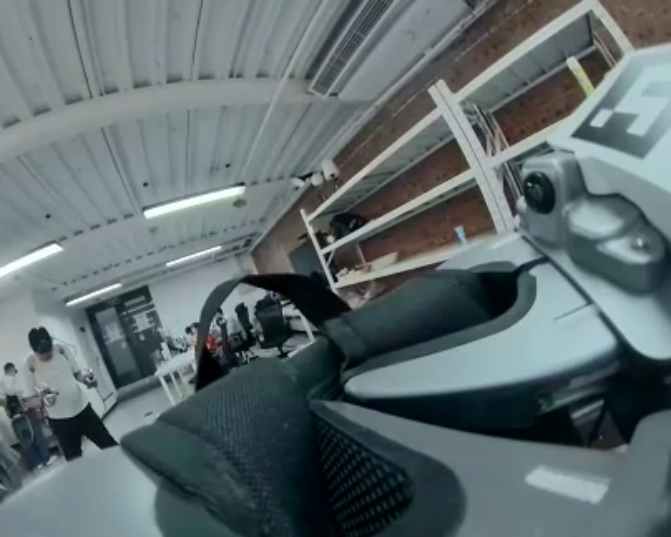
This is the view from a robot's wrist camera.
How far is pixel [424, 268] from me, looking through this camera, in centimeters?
265.0 centimeters
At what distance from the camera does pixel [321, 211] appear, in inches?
109.0 inches
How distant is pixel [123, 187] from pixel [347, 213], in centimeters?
263.4 centimeters
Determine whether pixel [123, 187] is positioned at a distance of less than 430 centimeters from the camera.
yes
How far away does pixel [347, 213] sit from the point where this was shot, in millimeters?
2921 millimeters
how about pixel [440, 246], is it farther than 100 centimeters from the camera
yes
